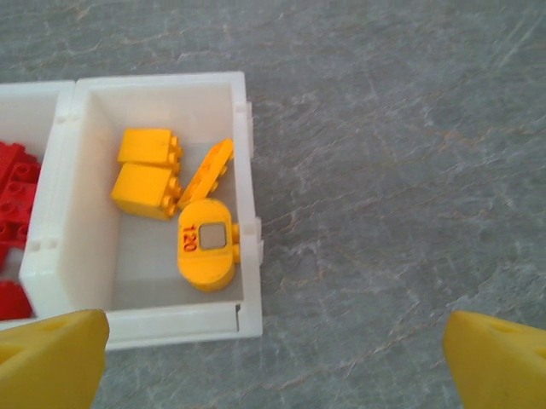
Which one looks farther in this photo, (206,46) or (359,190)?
(206,46)

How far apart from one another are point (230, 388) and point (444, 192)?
0.782 ft

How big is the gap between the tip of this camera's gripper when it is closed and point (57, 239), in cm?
15.8

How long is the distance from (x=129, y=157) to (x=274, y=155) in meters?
0.123

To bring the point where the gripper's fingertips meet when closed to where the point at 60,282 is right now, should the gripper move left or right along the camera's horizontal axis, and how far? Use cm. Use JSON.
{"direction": "left", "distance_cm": 12.1}

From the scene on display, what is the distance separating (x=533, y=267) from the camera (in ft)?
0.886

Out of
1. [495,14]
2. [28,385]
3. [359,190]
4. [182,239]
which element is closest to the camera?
[28,385]

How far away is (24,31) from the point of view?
0.366 metres

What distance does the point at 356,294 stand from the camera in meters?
0.258

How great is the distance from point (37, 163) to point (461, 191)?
375 millimetres

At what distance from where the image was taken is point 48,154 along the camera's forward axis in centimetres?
21.1

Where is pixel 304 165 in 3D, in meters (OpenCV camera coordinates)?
(0.025, -0.033, 0.304)

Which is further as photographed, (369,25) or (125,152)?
(369,25)

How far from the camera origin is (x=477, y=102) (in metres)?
0.341

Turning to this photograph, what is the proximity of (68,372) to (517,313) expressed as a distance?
29.8 centimetres

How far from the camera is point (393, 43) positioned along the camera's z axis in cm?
37.4

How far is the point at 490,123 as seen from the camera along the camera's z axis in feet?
1.085

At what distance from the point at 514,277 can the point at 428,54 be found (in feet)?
0.816

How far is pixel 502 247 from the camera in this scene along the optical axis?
277mm

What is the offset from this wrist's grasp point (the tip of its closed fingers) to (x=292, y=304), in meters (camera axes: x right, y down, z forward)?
(0.012, 0.043, 0.160)

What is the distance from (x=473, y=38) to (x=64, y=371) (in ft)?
1.542

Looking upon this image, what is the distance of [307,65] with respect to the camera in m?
0.356

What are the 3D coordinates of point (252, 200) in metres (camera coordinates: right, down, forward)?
(-0.015, -0.001, 0.203)

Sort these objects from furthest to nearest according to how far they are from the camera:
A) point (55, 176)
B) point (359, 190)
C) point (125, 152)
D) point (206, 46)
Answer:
1. point (206, 46)
2. point (359, 190)
3. point (125, 152)
4. point (55, 176)

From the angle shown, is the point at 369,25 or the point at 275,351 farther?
the point at 369,25

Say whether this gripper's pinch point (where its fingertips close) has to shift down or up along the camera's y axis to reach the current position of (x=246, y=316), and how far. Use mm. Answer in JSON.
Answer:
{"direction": "down", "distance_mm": 37}

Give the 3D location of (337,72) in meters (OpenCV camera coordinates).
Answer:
(0.065, -0.137, 0.352)
